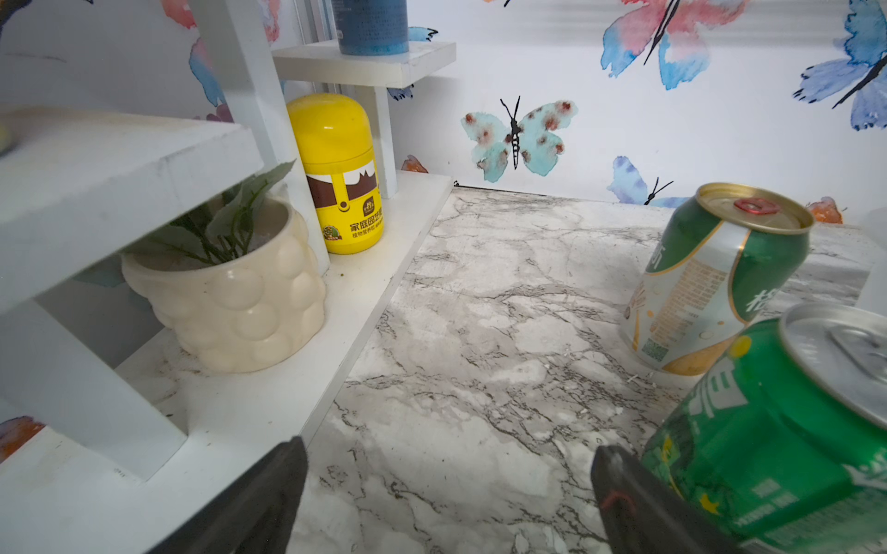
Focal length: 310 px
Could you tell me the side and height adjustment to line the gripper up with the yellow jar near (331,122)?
Left 9.1 cm, then up 8.3 cm.

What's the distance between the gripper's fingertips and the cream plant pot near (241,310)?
14.7 cm.

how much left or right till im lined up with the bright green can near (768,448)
Right 11.0 cm.

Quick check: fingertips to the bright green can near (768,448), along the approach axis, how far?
0.8 cm.

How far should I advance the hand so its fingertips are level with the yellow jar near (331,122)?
20.7 cm.

